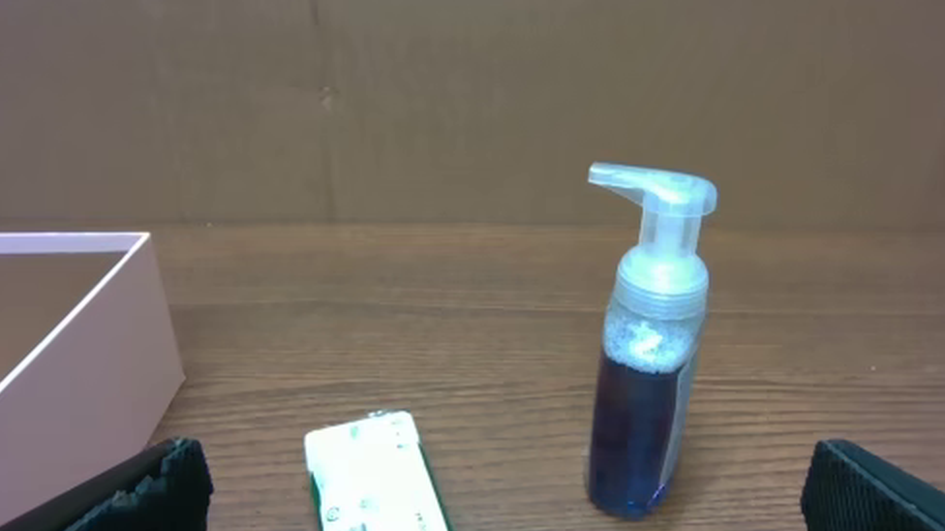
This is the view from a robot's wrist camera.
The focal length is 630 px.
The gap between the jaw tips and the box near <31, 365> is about 24.5 cm.
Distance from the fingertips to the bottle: 19.9 cm.
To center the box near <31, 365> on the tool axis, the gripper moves 18.9 cm to the left and 7.6 cm down.
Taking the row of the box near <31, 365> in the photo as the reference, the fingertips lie below it.
